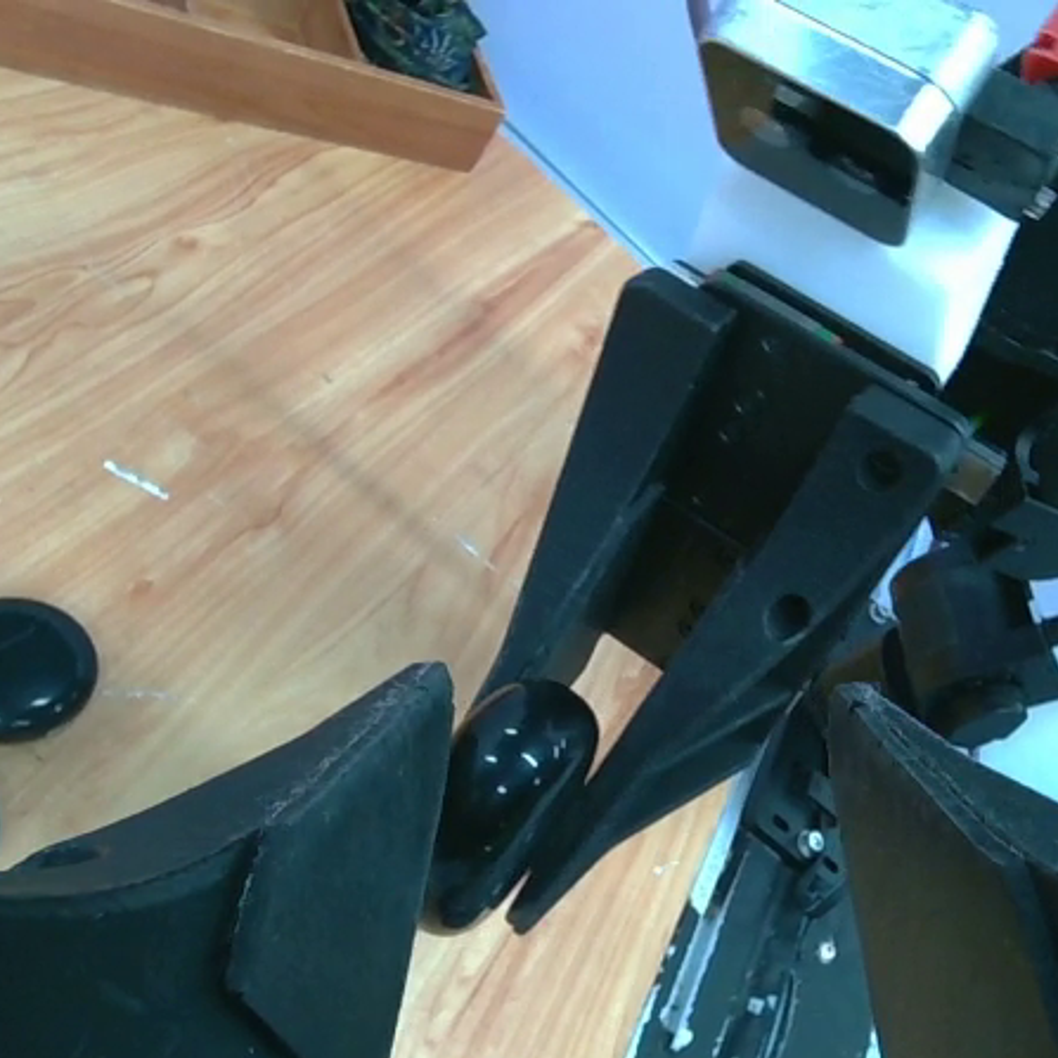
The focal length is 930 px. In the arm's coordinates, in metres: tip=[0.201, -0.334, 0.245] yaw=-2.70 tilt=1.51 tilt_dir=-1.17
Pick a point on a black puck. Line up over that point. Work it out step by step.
Black puck: pixel (10, 663)
Where the gripper would land: (568, 739)
Gap right in the picture ~ -0.105 m
Gap up in the picture ~ 0.071 m
Picture right, in the arm's axes = (cos(yaw), sin(yaw)) = (cos(-2.70), sin(-2.70)) = (-0.904, -0.427)
Picture up, in the arm's axes = (-sin(yaw), cos(yaw)) = (0.427, -0.904)
Move = gap right * picture right + gap up * picture up = -0.105 * (-0.904, -0.427) + 0.071 * (0.427, -0.904) = (0.125, -0.019) m
New position = tip + move = (0.201, -0.334) + (0.125, -0.019) = (0.326, -0.353) m
Length of the move = sqrt(0.125**2 + (-0.019)**2) = 0.126 m
Already lined up (within 0.02 m)? 0.126 >= 0.02, so no
